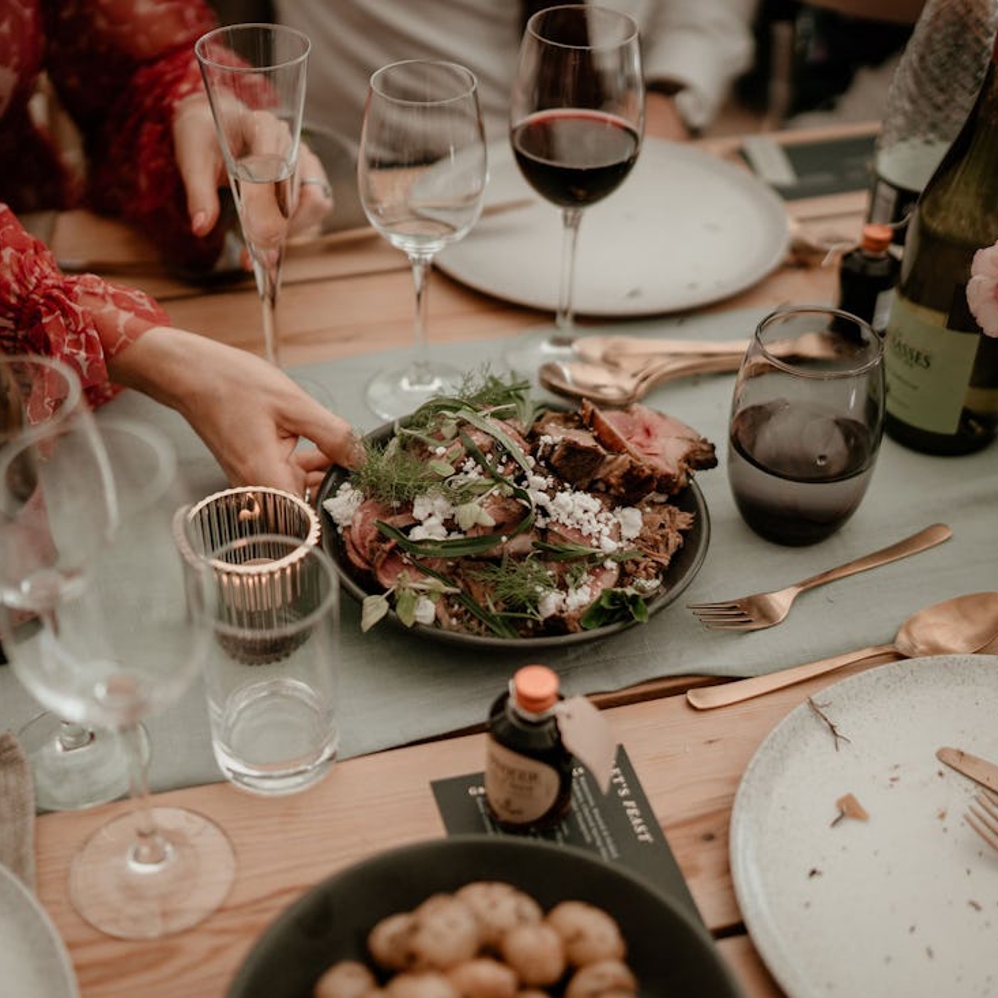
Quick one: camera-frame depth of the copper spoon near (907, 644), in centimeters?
93.2
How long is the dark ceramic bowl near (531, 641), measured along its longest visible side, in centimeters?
19.2
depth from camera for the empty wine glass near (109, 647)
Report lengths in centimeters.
74.8
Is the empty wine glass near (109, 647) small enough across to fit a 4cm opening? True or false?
False.
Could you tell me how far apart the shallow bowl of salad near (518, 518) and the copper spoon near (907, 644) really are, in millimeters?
216
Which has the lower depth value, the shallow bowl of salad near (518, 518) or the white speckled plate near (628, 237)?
shallow bowl of salad
